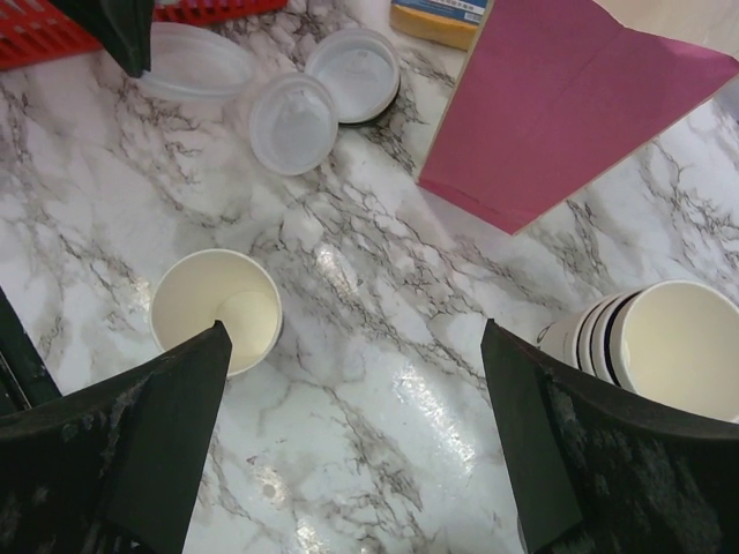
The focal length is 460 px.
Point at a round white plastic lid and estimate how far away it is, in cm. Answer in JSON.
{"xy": [293, 124], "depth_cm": 42.7}
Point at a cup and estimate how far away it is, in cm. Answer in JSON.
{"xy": [211, 285], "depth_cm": 36.5}
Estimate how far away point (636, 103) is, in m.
0.217
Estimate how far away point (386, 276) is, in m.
0.428
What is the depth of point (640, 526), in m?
0.066
